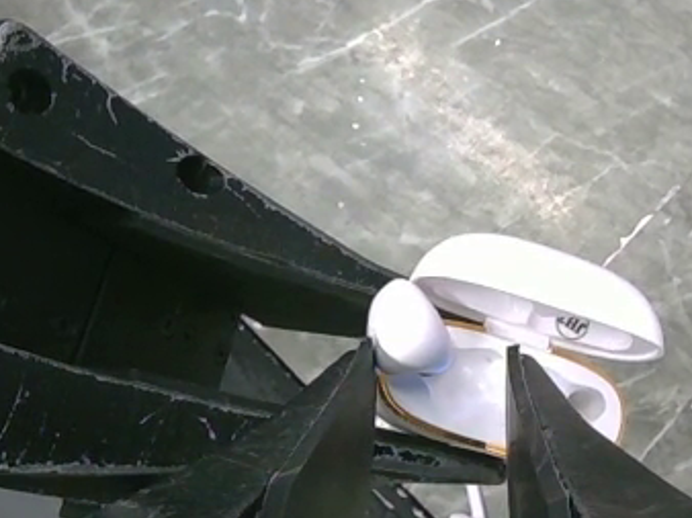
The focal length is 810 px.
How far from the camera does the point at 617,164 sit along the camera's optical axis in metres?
0.41

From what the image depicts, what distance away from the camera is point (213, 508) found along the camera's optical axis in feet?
0.26

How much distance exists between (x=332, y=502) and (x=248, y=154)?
0.36 m

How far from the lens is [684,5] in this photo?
41.3 centimetres

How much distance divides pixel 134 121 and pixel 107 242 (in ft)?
0.10

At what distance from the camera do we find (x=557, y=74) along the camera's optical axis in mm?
424

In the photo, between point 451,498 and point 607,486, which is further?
point 451,498

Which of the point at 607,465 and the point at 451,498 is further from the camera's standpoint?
the point at 451,498

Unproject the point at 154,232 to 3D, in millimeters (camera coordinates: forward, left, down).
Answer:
(157, 35, -5)

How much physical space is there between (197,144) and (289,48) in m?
0.07

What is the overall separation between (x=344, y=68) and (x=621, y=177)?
16.3cm

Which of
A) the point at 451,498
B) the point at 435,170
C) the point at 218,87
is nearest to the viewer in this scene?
the point at 451,498

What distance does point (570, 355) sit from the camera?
165mm

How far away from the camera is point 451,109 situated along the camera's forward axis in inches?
17.14

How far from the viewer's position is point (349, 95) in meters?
0.45

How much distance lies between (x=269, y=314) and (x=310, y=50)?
291 mm

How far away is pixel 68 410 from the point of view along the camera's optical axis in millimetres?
143

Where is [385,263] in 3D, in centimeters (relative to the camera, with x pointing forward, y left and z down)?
(43.2, -2.2, 0.2)

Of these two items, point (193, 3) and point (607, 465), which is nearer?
point (607, 465)

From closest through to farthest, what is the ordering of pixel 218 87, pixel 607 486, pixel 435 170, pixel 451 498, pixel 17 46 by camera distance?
pixel 607 486 → pixel 17 46 → pixel 451 498 → pixel 435 170 → pixel 218 87

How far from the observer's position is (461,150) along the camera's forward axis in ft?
1.41

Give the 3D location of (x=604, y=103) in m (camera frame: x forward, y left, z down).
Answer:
(0.416, -0.138, -0.083)
